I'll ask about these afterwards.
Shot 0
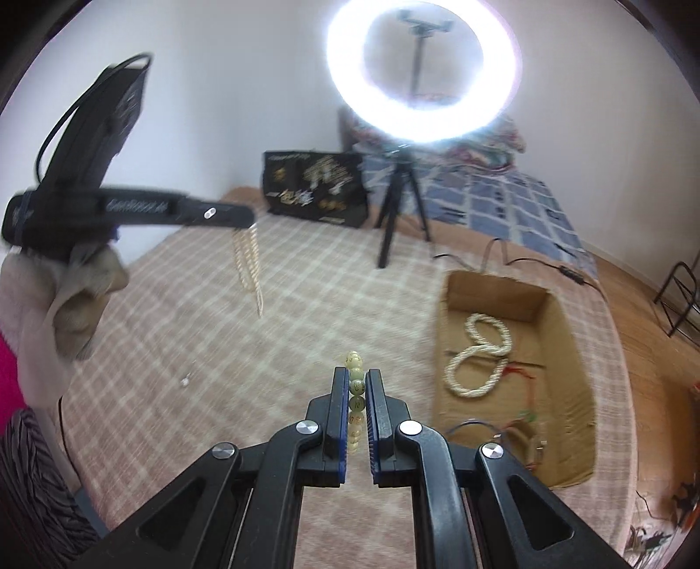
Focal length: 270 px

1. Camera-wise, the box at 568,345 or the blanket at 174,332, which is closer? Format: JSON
{"estimate": "box"}
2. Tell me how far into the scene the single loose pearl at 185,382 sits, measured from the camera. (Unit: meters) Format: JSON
{"estimate_m": 0.272}
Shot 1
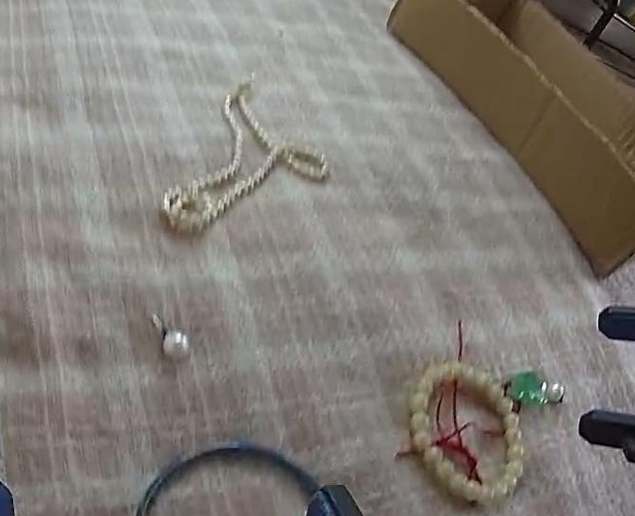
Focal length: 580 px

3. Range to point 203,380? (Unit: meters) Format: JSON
{"estimate_m": 0.193}
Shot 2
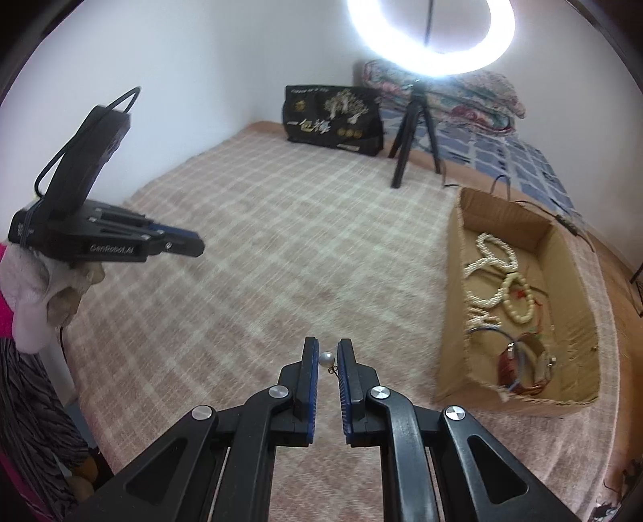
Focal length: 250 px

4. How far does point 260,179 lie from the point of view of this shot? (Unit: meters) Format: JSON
{"estimate_m": 0.402}
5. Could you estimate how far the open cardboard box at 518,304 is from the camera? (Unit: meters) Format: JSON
{"estimate_m": 0.219}
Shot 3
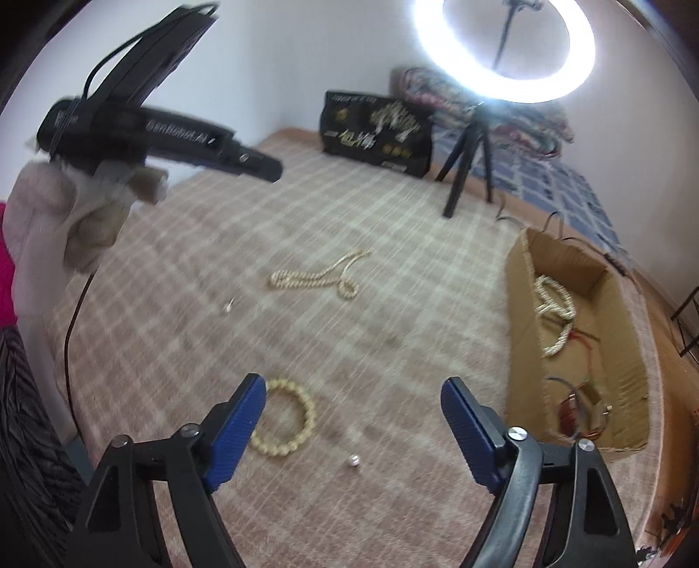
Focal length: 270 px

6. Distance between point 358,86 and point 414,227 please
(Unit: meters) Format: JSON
{"estimate_m": 0.777}
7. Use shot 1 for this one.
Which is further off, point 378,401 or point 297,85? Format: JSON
{"estimate": "point 297,85"}
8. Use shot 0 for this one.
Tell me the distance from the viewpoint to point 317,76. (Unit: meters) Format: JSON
{"estimate_m": 0.743}
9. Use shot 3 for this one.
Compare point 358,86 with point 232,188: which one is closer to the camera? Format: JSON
{"estimate": "point 232,188"}
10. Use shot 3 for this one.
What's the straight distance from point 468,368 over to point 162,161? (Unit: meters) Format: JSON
{"estimate_m": 0.605}
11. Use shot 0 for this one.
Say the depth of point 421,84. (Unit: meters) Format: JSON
{"estimate_m": 1.092}
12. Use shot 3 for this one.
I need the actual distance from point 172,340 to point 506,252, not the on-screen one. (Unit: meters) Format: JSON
{"estimate_m": 0.435}
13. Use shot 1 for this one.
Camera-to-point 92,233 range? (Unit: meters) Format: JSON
{"estimate_m": 0.210}
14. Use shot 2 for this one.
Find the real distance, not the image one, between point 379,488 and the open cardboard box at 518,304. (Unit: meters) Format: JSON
{"estimate_m": 0.239}
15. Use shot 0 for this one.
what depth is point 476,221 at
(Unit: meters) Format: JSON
{"estimate_m": 0.616}
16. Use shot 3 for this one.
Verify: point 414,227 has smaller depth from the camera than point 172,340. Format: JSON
{"estimate": false}
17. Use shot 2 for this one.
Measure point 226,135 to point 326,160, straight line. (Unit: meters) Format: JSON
{"estimate_m": 0.352}
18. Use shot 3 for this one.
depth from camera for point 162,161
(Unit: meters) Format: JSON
{"estimate_m": 0.378}
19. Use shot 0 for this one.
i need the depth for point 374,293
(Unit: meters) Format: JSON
{"estimate_m": 0.385}
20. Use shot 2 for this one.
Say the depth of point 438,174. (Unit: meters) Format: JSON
{"estimate_m": 0.424}
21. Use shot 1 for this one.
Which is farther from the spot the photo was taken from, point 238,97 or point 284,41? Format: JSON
{"estimate": "point 284,41"}
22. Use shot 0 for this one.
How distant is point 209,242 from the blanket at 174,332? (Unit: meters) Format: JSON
{"estimate_m": 0.242}
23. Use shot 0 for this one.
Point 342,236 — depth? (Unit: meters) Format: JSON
{"estimate_m": 0.503}
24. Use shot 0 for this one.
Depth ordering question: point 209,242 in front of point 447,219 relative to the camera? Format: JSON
{"estimate": true}
